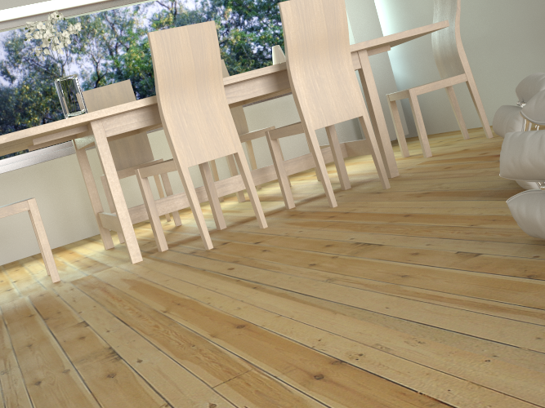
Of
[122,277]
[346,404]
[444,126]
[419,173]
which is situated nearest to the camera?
[346,404]

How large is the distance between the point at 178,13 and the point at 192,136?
3.14 metres

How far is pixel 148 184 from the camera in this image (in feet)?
11.9

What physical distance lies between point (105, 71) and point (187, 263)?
10.7ft

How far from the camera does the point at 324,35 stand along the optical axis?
139 inches

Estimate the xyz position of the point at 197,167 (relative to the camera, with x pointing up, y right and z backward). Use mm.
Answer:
(292, -604, -5789)

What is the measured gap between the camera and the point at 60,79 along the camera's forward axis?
3779 mm

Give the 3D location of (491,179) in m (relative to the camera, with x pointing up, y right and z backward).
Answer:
(0.10, 0.92, -3.10)

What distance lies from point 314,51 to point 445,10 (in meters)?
1.54

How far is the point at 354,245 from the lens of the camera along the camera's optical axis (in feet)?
8.37

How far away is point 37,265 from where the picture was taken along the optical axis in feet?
15.0

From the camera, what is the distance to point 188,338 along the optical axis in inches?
76.8

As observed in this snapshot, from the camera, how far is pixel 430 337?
1.48 m

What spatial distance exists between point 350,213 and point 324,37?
3.00ft

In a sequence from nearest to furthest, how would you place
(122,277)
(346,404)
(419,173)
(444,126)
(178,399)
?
(346,404) < (178,399) < (122,277) < (419,173) < (444,126)

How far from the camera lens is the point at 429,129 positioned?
239 inches

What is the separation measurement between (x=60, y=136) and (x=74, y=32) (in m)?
0.67

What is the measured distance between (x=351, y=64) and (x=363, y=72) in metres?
0.32

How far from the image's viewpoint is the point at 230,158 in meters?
4.90

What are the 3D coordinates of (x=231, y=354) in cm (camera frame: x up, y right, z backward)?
(-35, -10, -171)

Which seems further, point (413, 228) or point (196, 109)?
point (196, 109)

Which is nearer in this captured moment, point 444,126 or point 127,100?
point 127,100

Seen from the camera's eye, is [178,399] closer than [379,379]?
No
